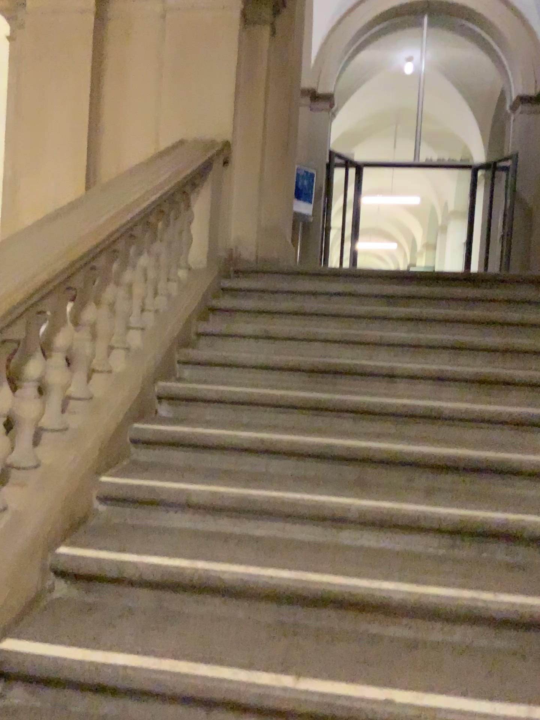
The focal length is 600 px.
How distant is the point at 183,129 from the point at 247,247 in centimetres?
96

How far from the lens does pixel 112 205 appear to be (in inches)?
104

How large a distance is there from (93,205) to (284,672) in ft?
6.64

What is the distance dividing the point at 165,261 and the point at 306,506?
1.73 m

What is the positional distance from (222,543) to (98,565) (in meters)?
0.42

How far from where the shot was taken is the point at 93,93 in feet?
14.6

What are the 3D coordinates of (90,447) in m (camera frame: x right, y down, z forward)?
(-0.69, 0.34, 2.25)

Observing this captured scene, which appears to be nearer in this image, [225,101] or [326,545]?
[326,545]

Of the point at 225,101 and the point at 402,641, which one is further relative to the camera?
the point at 225,101

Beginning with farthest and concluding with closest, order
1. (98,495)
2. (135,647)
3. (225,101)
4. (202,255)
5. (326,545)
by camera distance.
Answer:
(225,101)
(202,255)
(98,495)
(326,545)
(135,647)

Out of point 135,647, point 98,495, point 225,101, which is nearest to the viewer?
point 135,647

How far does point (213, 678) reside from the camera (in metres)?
1.55

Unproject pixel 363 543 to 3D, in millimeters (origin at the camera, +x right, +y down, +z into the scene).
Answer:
(323, 652, 2100)

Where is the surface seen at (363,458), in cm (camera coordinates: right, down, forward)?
(39, 43, 252)

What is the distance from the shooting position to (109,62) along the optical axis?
4418 mm

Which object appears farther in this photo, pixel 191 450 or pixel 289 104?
pixel 289 104

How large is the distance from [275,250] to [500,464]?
2.62m

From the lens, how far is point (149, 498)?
7.35 ft

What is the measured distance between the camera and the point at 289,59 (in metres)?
4.55

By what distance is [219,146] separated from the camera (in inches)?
160

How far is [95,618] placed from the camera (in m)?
1.81

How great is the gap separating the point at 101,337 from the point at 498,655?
1910 millimetres

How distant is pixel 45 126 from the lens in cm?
435
